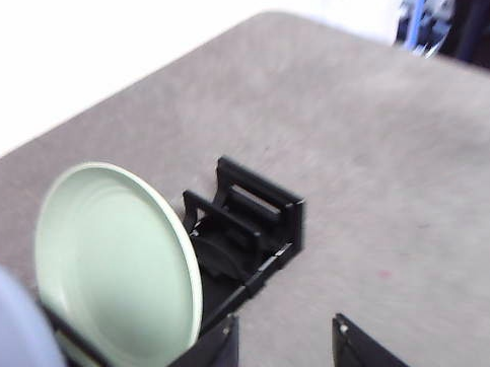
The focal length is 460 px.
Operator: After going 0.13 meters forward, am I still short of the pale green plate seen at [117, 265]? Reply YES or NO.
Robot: YES
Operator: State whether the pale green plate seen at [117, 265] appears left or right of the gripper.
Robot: left
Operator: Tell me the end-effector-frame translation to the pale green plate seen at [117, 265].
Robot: left 0.151 meters, then down 0.096 meters, then forward 0.265 meters
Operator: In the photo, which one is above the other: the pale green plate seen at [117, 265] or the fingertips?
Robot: the pale green plate seen at [117, 265]
